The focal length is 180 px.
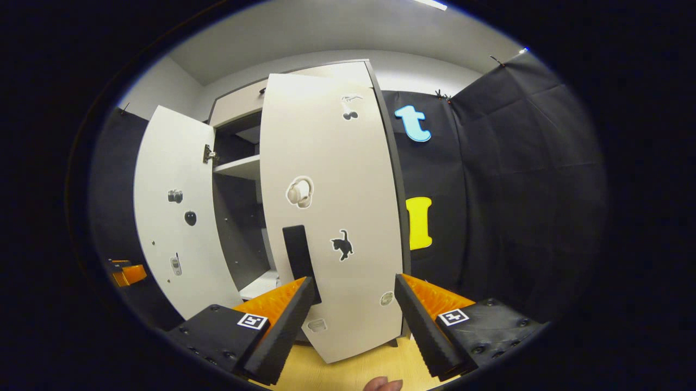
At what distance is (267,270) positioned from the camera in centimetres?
63.9

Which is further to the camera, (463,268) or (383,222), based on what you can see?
(463,268)

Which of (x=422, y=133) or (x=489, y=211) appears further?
(x=422, y=133)

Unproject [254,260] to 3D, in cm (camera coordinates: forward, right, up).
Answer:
(56.2, -36.3, -26.4)

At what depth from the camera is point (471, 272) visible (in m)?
0.85

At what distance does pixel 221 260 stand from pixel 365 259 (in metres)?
0.40

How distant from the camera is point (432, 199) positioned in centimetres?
93.0

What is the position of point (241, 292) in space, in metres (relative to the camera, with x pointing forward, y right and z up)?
(0.407, -0.347, -0.339)

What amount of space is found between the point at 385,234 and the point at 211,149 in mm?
540

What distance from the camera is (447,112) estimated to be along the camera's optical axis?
3.132 feet

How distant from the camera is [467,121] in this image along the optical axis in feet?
2.73

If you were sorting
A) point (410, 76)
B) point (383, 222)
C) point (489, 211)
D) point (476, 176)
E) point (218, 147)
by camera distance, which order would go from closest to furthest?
point (383, 222)
point (218, 147)
point (489, 211)
point (476, 176)
point (410, 76)

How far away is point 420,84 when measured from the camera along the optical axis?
975mm

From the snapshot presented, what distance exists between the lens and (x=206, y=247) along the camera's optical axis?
324 millimetres

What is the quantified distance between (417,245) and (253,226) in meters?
0.86

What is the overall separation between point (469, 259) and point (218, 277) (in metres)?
1.30

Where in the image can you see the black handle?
(299, 260)

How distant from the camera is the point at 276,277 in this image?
56.7 cm
